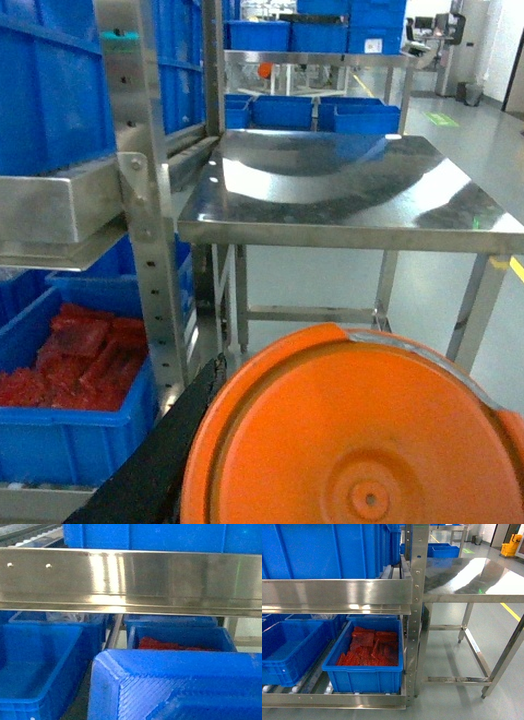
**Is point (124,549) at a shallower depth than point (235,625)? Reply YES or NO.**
YES

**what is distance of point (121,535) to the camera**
423 mm

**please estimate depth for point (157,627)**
1112 mm

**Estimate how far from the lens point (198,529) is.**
408 mm

